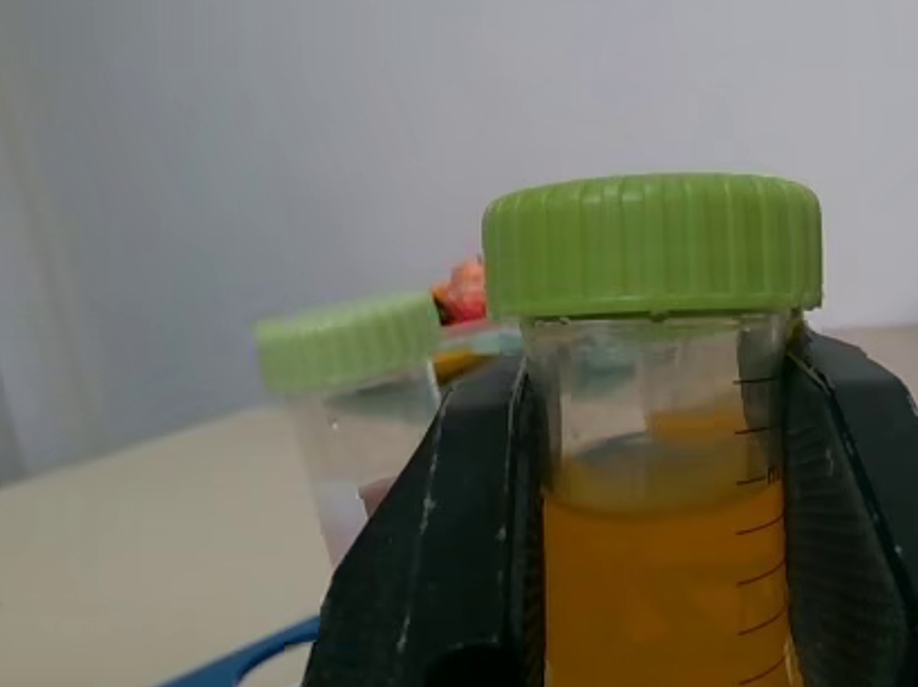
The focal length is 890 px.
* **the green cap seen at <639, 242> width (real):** 1 cm
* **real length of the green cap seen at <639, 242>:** 3 cm
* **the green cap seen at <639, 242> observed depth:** 8 cm
